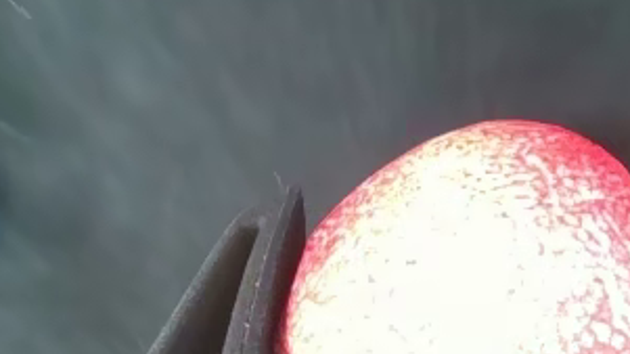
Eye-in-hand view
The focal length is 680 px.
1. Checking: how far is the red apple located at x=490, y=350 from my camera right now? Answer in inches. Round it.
3 inches.
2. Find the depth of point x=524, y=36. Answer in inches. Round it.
6 inches.
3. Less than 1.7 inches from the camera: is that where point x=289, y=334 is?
No.
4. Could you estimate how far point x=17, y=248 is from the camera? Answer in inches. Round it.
8 inches.
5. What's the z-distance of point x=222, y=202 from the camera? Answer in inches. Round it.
7 inches.
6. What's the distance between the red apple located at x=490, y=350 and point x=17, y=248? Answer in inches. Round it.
6 inches.
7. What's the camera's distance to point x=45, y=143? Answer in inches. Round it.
7 inches.
